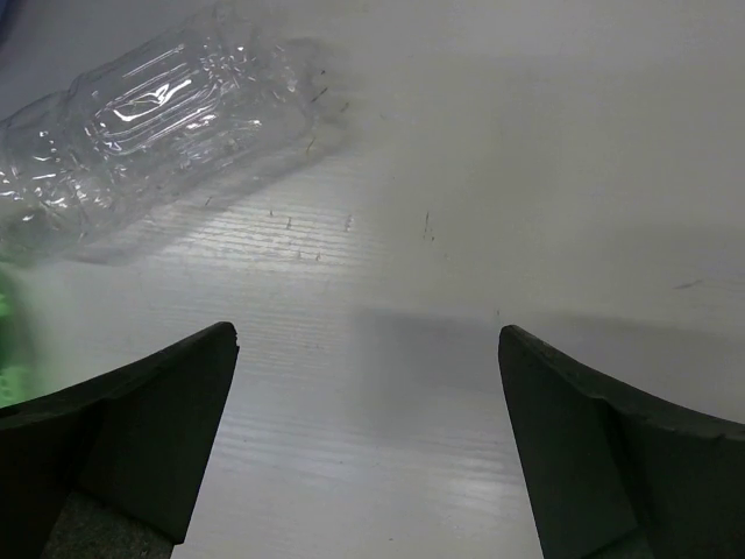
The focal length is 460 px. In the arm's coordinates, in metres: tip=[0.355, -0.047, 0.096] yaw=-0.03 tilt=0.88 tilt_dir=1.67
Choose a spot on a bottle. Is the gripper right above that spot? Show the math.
Bottle: pixel (211, 96)
Going straight down, the gripper lands at: (395, 314)
Gap right in the picture ≈ -0.097 m
Gap up in the picture ≈ 0.112 m
Picture right, in the arm's axes = (cos(yaw), sin(yaw)) = (cos(-0.03), sin(-0.03)) = (1.000, -0.030)
Picture up, in the arm's axes = (-sin(yaw), cos(yaw)) = (0.030, 1.000)
Move = gap right * picture right + gap up * picture up = -0.097 * (1.000, -0.030) + 0.112 * (0.030, 1.000) = (-0.094, 0.115) m
Goal = tip + move = (0.355, -0.047) + (-0.094, 0.115) = (0.261, 0.068) m
Distance to move = sqrt((-0.094)^2 + 0.115^2) = 0.149 m
Lined up (within 0.02 m)? 0.149 >= 0.02, so no
